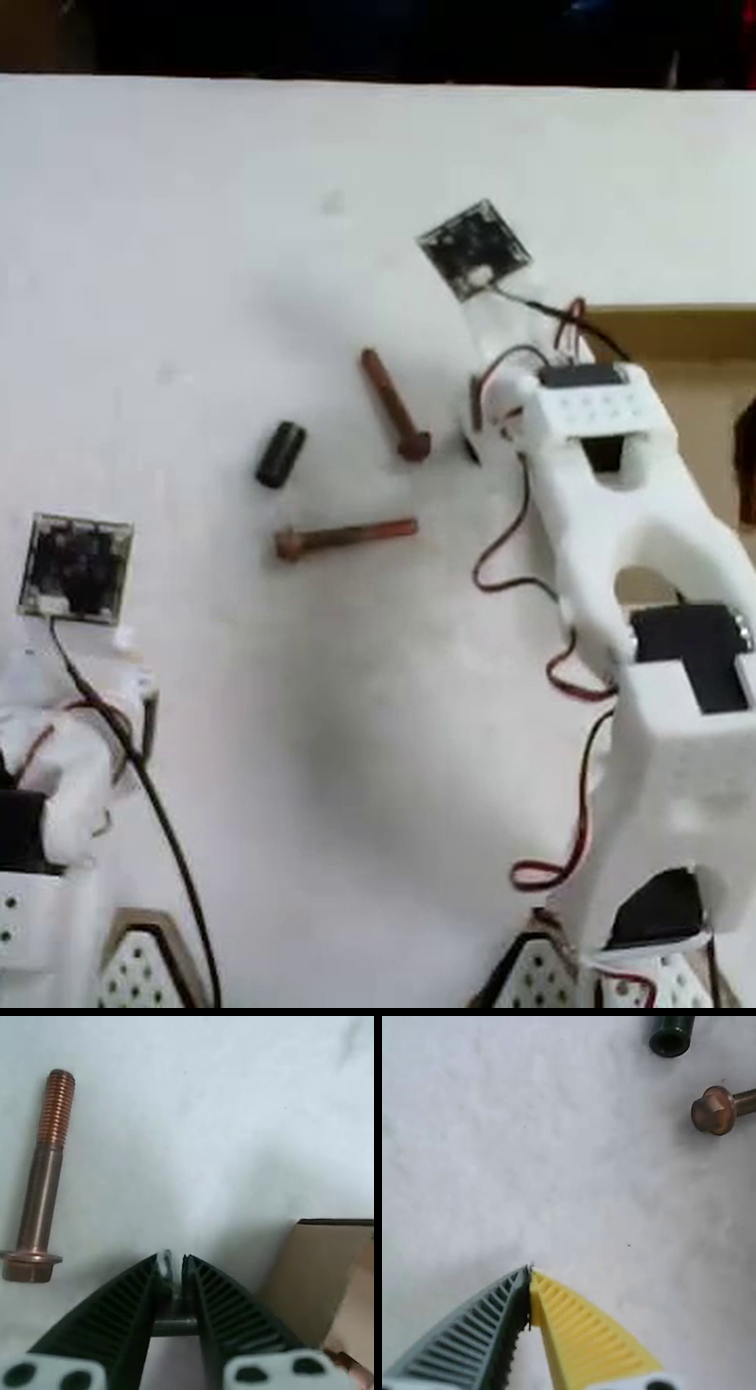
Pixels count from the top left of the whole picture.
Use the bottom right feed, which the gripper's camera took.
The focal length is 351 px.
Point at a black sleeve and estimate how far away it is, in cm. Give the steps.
Pixel: (669, 1033)
Opposite edges: (651, 1037), (690, 1037)
Size in pixels = 690 - 651 = 39 px
Physical size ≈ 1.8 cm
Depth = focal length * physical size / size in pixels = 351 * 1.8 / 39 = 16.2 cm
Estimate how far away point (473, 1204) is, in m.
0.155
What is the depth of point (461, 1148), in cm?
16.2
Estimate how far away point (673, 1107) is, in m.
0.162
